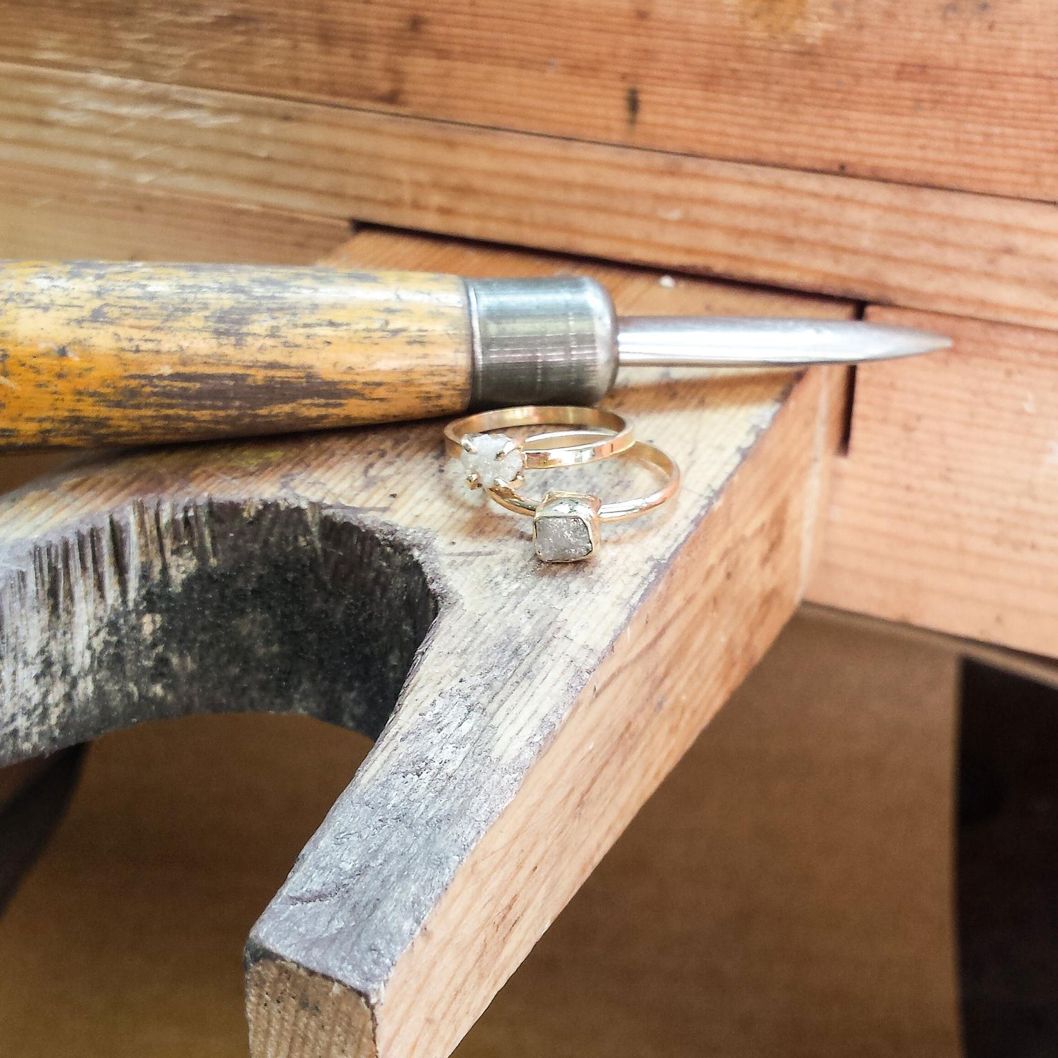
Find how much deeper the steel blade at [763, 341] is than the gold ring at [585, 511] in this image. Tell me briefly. Something like 0.031 m.
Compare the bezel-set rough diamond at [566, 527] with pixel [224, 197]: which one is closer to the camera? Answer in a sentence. It looks like the bezel-set rough diamond at [566, 527] is nearer.
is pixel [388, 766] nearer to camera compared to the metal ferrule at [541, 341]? yes
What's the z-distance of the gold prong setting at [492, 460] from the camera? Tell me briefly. Approximately 0.217 m.
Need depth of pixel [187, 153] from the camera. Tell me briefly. About 0.288 m.
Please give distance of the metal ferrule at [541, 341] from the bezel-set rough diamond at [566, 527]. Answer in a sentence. It comes to 0.031 m.
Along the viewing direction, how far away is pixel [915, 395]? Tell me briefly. Looks like 0.255 m.
